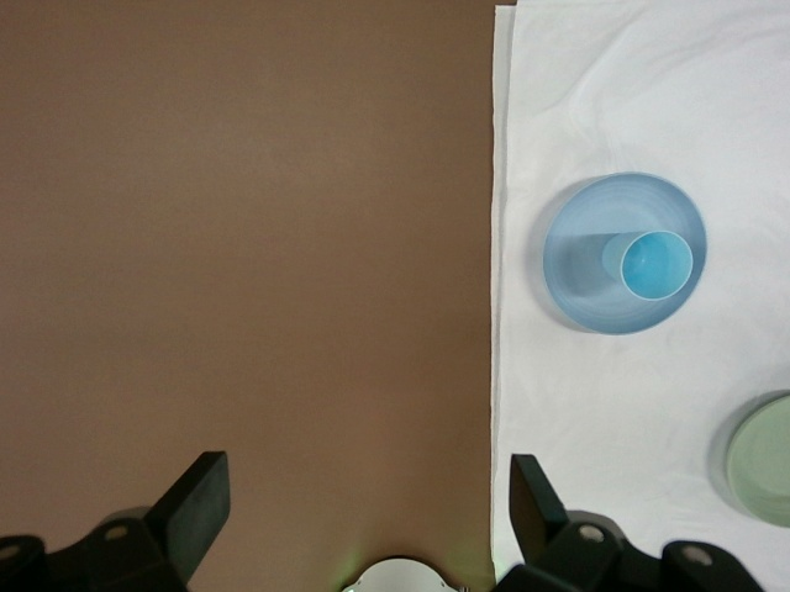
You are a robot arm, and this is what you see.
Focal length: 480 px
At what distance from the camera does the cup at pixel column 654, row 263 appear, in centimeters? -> Approximately 55.2 cm
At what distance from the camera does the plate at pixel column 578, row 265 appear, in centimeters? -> Approximately 59.7 cm
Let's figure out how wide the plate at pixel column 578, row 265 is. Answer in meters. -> Approximately 0.198 m
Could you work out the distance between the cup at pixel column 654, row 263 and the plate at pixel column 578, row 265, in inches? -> Approximately 3.4 in
